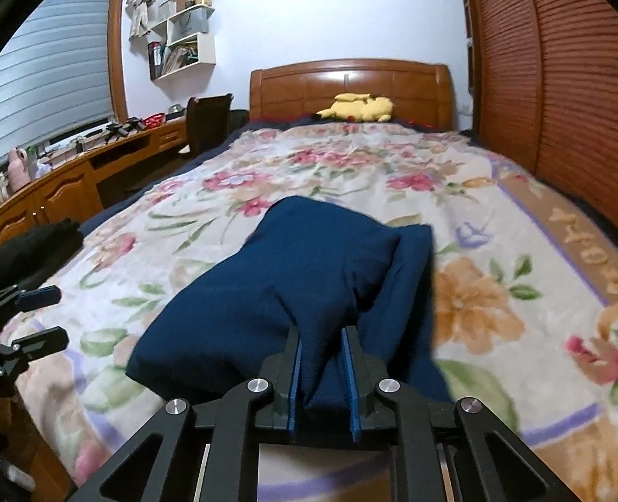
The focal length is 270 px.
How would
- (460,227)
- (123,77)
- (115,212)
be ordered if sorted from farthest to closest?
(123,77)
(115,212)
(460,227)

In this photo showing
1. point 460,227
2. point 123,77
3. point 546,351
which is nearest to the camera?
point 546,351

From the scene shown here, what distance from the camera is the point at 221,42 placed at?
1.565 metres

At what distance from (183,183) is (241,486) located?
0.984m

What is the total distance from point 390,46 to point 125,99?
74.70 inches

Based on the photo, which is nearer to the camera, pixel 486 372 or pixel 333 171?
pixel 486 372

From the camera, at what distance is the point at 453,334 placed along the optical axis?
0.752 ft

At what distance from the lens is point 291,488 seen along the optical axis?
12.7 centimetres

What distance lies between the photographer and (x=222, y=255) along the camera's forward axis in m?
0.411

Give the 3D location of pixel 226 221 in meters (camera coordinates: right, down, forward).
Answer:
(-0.163, -0.059, 0.520)

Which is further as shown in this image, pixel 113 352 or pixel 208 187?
pixel 208 187

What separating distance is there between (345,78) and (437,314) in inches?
68.10

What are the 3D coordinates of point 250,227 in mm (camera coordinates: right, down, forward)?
(-108, -43, 486)

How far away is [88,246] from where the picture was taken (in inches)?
20.59

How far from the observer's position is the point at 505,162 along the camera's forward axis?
1.848 feet

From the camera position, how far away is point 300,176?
0.720 metres

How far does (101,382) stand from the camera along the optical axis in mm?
194

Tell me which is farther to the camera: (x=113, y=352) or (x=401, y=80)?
(x=401, y=80)

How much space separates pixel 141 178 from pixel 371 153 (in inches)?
53.25

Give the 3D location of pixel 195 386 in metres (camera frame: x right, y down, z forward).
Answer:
(-0.078, 0.089, 0.154)

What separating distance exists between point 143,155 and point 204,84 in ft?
2.895

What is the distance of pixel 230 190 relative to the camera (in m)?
0.681

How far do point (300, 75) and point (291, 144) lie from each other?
31.37 inches
